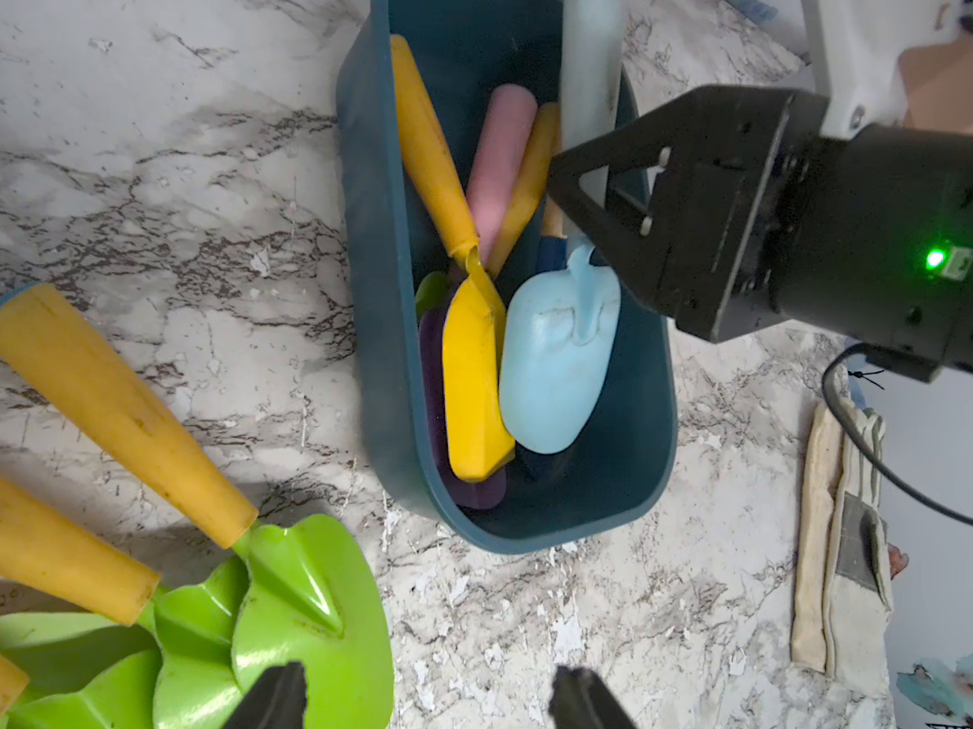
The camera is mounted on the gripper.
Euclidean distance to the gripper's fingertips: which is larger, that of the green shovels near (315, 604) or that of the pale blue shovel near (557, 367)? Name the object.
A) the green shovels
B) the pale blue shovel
B)
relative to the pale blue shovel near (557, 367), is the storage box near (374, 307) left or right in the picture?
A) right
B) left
B)
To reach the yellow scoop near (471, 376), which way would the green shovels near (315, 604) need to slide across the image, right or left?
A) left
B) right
B)
